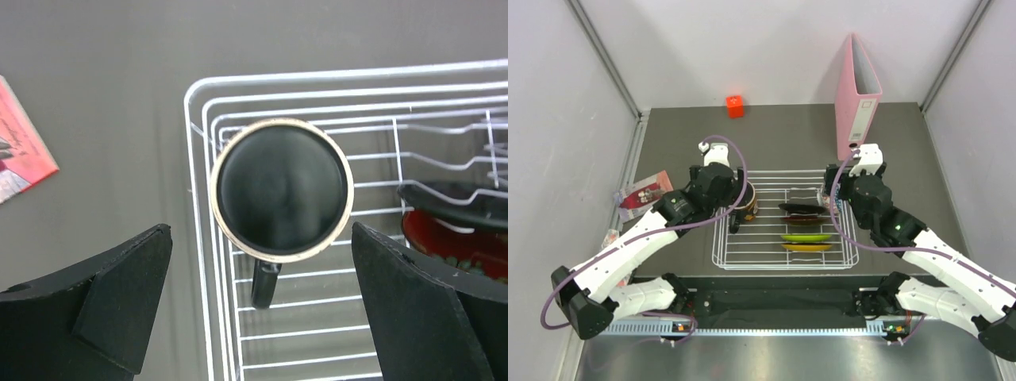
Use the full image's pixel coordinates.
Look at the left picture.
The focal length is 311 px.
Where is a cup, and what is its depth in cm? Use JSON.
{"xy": [281, 191], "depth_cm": 21.9}
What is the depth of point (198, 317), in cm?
33.8
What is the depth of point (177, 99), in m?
0.355
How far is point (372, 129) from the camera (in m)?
0.363
